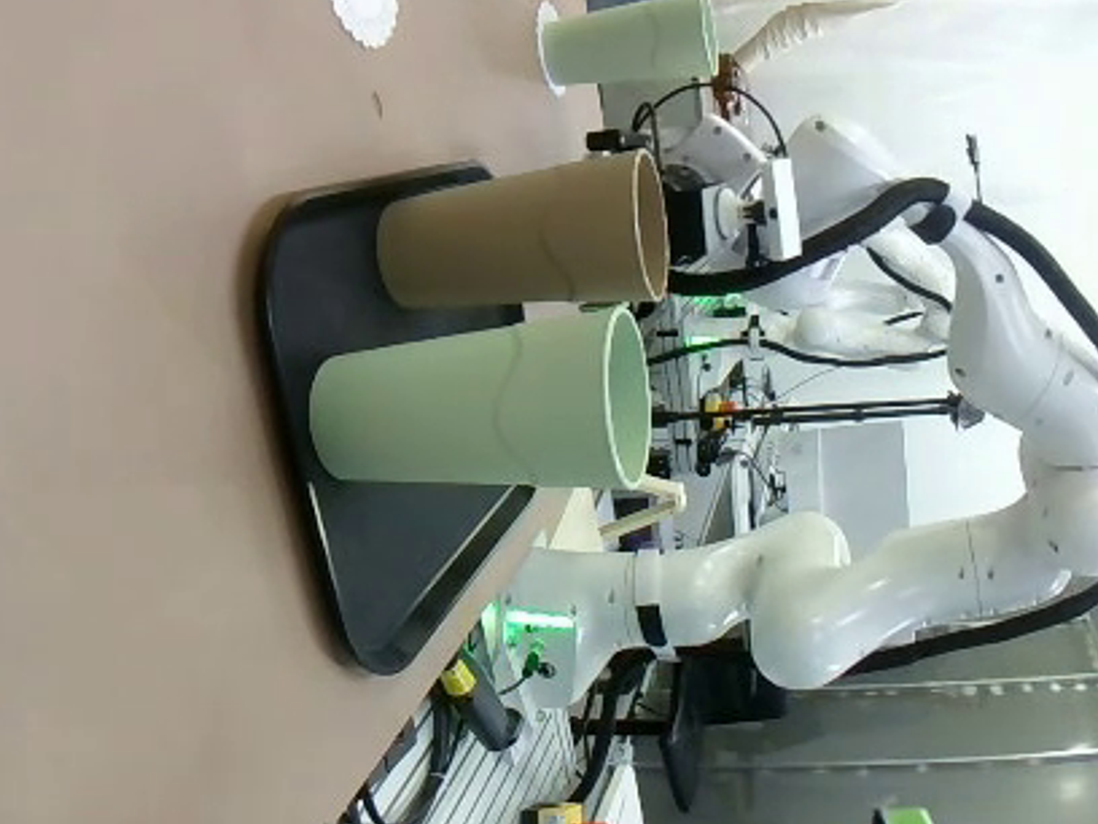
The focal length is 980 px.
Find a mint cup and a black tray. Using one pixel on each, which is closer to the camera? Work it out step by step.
Mint cup: at (542, 405), depth ≈ 41.7 cm
Black tray: at (399, 547), depth ≈ 59.8 cm
Comparison: 41.7 < 59.8
Closer to the camera: mint cup
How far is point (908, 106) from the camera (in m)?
3.00
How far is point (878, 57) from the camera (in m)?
2.94
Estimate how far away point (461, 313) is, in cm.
62.5
